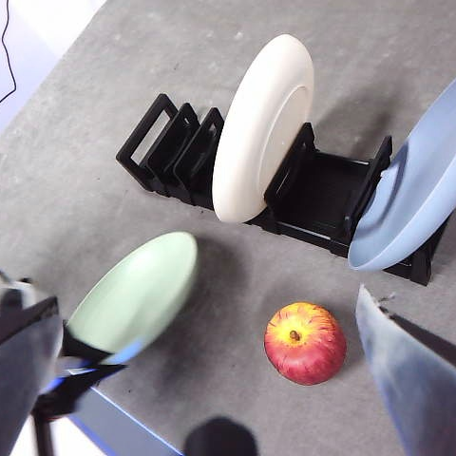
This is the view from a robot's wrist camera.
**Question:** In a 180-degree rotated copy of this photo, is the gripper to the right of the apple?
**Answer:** yes

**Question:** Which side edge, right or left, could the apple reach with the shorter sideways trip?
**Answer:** right

